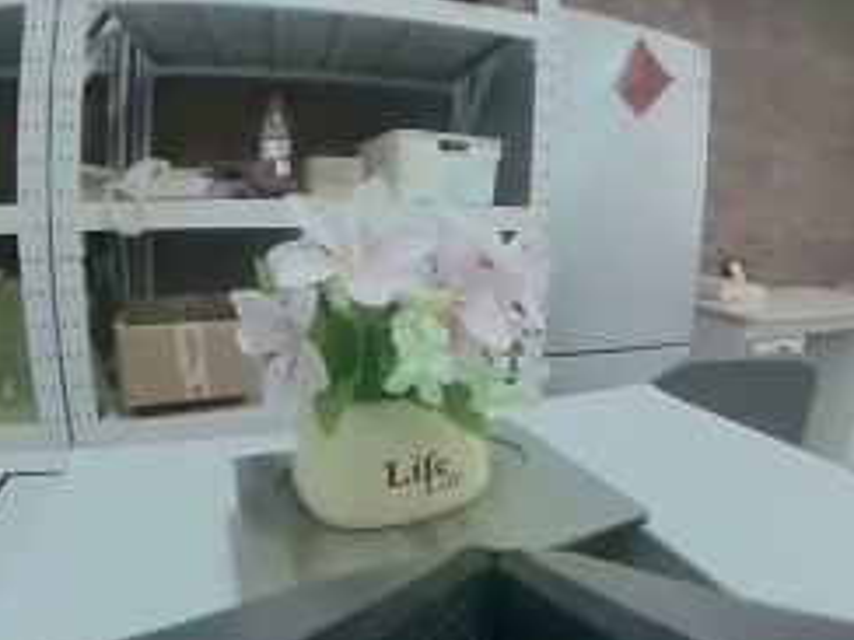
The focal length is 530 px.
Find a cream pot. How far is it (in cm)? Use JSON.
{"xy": [390, 466], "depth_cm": 28.6}
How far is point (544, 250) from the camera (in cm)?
115.8
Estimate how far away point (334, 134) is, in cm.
154.1
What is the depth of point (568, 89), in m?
1.190
